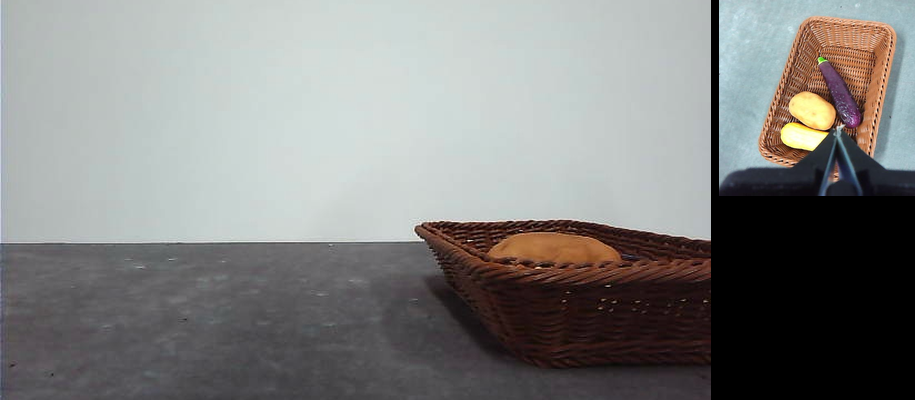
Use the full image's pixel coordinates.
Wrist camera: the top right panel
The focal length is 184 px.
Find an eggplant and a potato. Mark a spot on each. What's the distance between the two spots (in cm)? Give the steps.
Eggplant: pixel (840, 94), depth ~ 33.2 cm
Potato: pixel (812, 110), depth ~ 30.8 cm
Gap across the image ~ 5.5 cm
Depth gap = 33.2 - 30.8 = 2.4 cm
Straight-line distance = sqrt(gap across the image**2 + depth gap**2) = sqrt(5.5**2 + 2.4**2) = 6.0 cm
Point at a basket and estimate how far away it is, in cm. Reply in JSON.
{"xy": [879, 61], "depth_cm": 36.3}
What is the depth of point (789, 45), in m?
0.434
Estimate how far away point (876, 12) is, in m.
0.432
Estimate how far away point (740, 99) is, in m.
0.410
